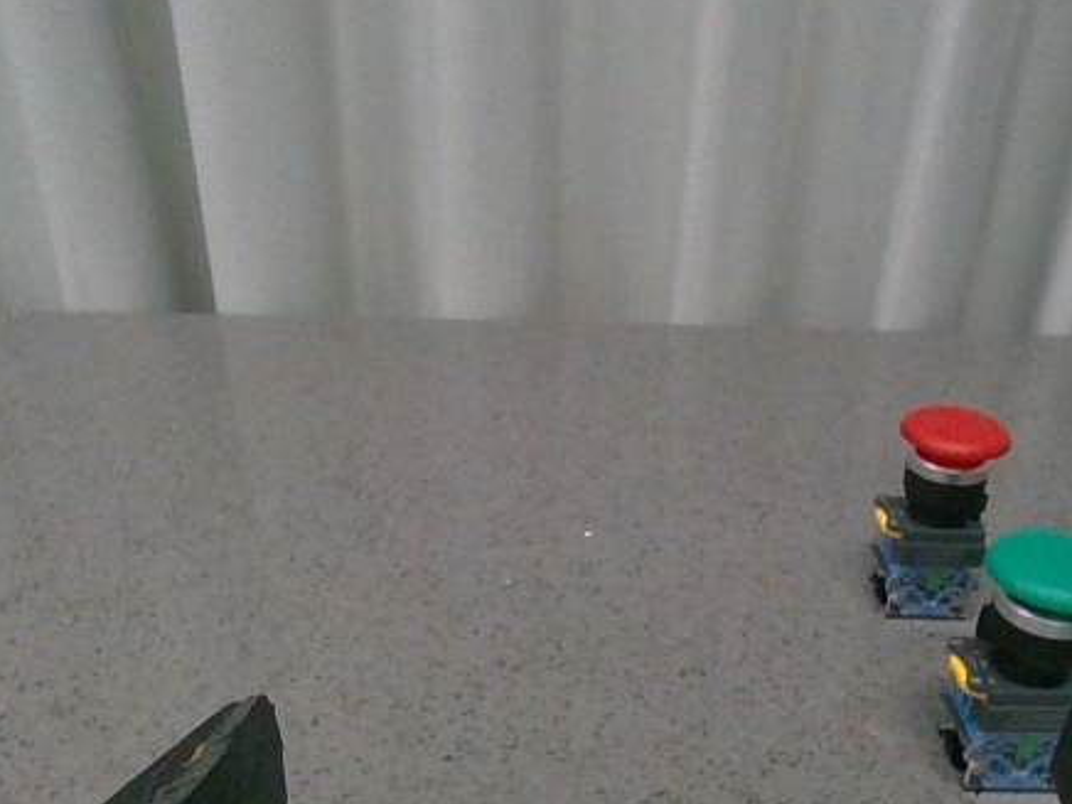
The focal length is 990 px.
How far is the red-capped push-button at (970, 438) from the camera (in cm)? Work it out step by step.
Real size ≈ 3.5 cm
Endpoints: (906, 438), (1009, 438)
Size in pixels = 1009 - 906 = 103 px
Depth = focal length * real size / size in pixels = 990 * 3.5 / 103 = 33.6 cm
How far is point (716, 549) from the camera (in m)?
0.42
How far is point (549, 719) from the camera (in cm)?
32.6
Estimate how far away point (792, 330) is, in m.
0.68
